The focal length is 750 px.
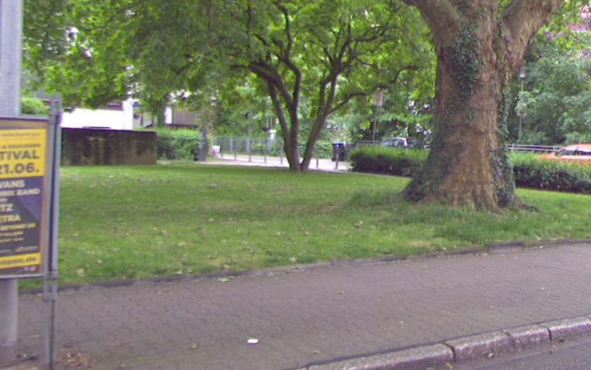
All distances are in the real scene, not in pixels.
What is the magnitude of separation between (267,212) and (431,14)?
3959mm

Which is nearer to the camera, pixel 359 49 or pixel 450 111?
pixel 450 111

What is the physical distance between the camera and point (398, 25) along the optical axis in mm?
25426

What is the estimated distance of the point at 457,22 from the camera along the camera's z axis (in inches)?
451

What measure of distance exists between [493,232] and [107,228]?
5.06m

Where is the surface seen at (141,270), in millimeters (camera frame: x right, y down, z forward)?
(-1443, 793, 7758)

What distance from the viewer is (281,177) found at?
71.3ft

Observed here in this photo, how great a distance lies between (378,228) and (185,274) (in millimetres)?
3321

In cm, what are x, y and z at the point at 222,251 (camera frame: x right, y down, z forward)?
(-76, 70, 855)

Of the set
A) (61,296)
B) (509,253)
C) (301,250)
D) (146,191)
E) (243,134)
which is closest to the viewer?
(61,296)

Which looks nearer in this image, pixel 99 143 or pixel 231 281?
pixel 231 281

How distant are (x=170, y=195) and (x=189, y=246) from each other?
664 centimetres

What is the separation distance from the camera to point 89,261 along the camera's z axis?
7.90 metres

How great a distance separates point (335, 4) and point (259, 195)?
1166cm

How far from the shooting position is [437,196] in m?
11.9

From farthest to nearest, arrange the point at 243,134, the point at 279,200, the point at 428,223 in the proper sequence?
the point at 243,134, the point at 279,200, the point at 428,223

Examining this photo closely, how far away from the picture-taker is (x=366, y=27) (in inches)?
1023

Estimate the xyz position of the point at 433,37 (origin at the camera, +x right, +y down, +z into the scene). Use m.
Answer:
(2.49, -2.59, 13.32)

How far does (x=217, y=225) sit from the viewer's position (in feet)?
34.2

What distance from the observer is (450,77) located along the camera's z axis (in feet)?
39.2

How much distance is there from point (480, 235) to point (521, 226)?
1.05m

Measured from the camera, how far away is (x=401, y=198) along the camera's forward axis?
11.9 metres

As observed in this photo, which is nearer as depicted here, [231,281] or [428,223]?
[231,281]
